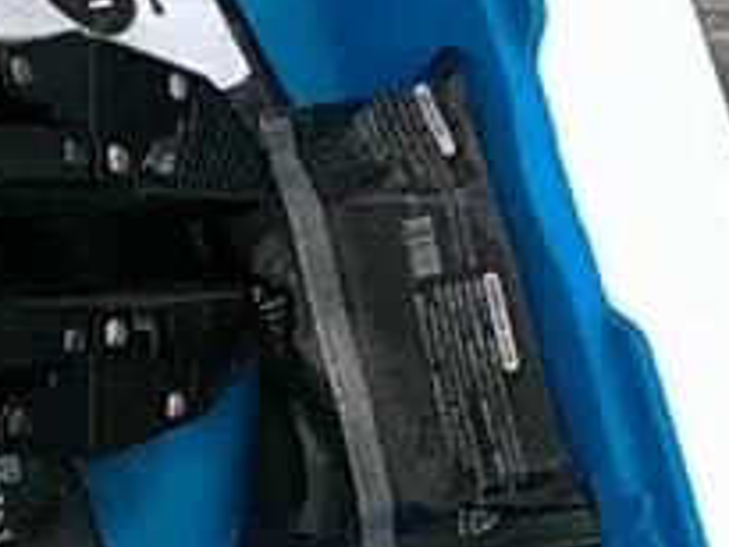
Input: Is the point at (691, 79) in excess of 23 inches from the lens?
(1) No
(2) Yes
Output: (1)
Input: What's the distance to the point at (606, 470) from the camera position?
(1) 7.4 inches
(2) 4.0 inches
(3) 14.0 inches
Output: (1)
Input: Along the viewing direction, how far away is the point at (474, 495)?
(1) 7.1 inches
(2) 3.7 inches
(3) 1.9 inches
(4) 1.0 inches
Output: (1)
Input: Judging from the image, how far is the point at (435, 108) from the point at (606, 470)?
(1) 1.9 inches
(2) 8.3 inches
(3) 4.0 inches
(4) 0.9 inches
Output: (3)
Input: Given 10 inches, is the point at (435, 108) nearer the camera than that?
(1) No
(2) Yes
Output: (2)
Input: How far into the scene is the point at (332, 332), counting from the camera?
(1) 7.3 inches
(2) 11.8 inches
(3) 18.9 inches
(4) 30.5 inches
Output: (1)
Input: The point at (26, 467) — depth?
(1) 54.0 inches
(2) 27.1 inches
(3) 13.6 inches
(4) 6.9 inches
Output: (4)
